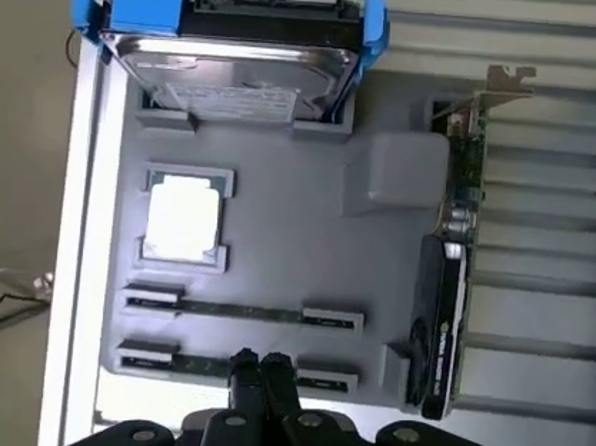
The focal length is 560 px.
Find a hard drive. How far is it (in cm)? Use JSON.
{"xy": [219, 56], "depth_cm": 21.5}
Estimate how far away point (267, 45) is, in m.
0.21
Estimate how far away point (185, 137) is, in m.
0.36
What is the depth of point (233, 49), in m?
0.21
